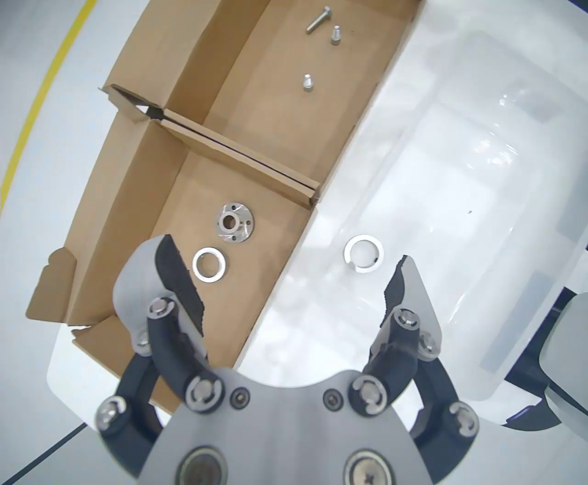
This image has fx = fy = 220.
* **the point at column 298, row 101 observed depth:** 295 mm
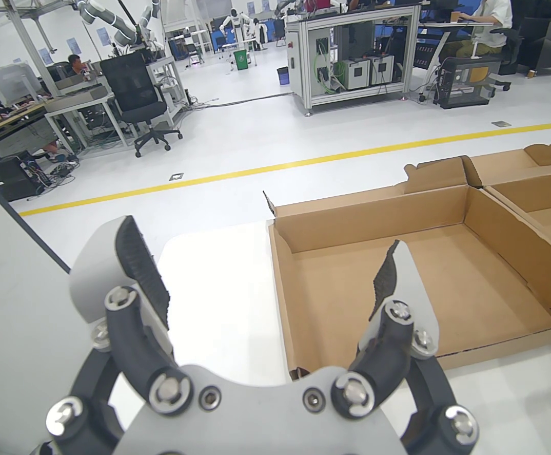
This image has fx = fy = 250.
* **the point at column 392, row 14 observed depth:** 2380 mm
